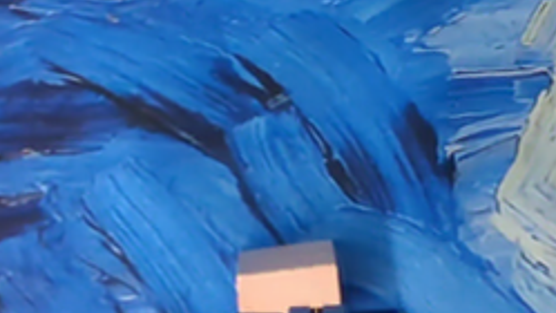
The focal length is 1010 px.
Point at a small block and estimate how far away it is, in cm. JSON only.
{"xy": [286, 271], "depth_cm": 29.4}
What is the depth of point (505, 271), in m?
0.33
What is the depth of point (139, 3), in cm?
31.7
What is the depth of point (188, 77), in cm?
31.9
